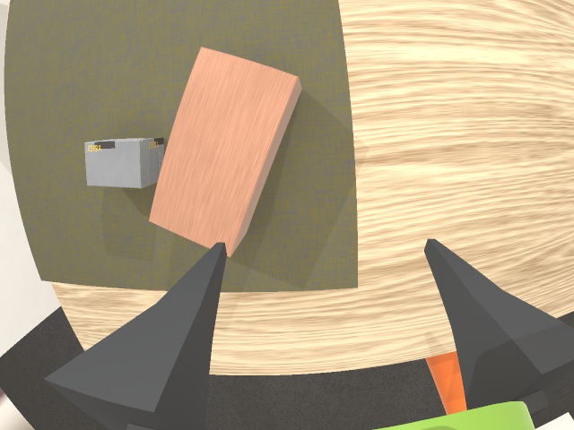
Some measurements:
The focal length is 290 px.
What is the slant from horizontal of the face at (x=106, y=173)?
0 degrees

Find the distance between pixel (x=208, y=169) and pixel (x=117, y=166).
91 mm

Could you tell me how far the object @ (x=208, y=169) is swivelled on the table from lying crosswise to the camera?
69 degrees

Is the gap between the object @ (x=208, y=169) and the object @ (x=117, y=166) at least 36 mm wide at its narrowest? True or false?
false

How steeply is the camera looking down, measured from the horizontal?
73 degrees

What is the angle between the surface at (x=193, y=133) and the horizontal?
0 degrees

